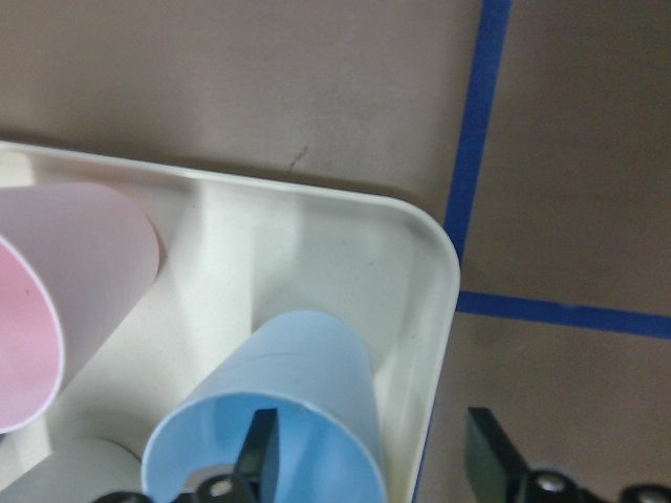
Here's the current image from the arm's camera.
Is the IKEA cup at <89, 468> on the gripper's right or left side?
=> left
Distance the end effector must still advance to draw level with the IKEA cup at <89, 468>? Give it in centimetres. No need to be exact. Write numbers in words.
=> seven centimetres
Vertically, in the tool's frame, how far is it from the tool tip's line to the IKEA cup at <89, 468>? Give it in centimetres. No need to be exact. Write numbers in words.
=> down: five centimetres
